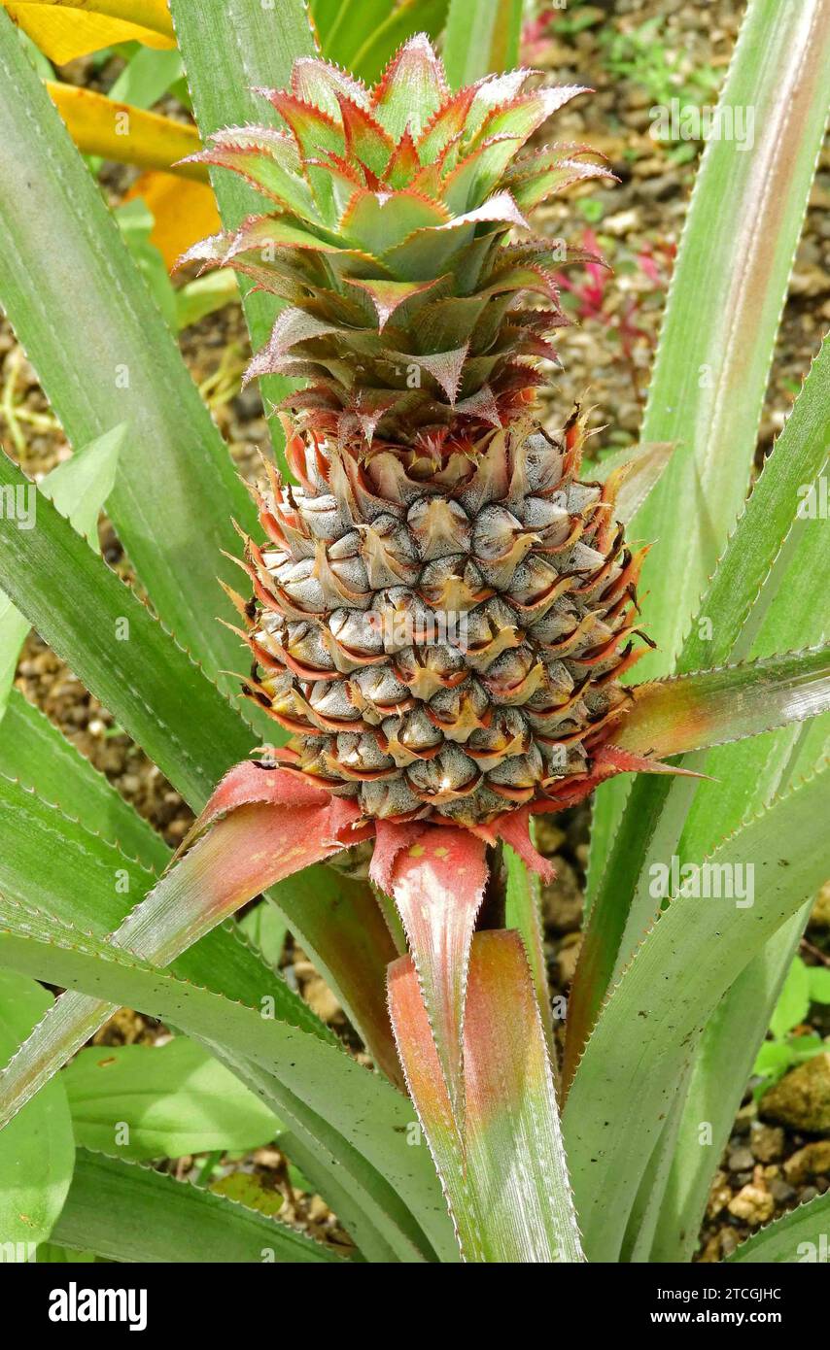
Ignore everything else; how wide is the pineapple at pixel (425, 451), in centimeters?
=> 9.1cm
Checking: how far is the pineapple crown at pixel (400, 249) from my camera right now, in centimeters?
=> 53.5cm
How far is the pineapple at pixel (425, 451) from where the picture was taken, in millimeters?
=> 558mm
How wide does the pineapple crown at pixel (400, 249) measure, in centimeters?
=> 11.8cm
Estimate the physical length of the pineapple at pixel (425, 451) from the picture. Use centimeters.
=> 22.8cm
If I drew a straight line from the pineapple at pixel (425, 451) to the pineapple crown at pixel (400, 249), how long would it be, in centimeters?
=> 5.9cm
